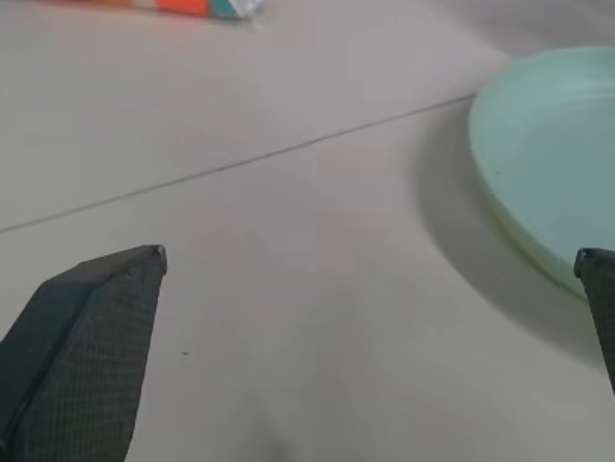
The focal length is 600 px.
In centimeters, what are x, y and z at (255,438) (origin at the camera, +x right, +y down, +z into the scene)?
(-1.4, 5.7, 16.6)

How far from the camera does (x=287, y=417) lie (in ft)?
0.559

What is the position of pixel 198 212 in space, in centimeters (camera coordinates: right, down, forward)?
(-4.3, -0.7, 23.5)

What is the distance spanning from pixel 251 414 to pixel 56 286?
10.4cm

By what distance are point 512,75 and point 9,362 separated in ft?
0.856

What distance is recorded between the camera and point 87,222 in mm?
230

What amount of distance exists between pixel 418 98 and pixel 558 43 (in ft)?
0.383

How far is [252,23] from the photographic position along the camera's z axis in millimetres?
358

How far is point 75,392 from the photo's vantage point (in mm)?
68

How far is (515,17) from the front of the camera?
38.0cm

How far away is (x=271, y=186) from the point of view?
24.8 centimetres

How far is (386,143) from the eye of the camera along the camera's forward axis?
0.272 m

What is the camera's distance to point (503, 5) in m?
0.394

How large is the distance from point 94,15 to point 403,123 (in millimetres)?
206

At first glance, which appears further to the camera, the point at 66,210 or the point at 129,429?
the point at 66,210

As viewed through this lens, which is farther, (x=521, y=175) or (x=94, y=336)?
(x=521, y=175)

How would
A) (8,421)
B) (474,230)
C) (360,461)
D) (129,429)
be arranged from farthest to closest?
(474,230) → (360,461) → (129,429) → (8,421)

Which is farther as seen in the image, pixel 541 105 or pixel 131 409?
pixel 541 105

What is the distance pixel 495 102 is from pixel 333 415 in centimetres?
16.1

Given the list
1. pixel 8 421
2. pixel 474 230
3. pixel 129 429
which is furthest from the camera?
pixel 474 230

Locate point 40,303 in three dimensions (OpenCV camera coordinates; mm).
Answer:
(-33, 9, 74)

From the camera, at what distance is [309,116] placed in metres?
0.287

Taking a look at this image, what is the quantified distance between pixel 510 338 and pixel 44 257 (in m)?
0.165
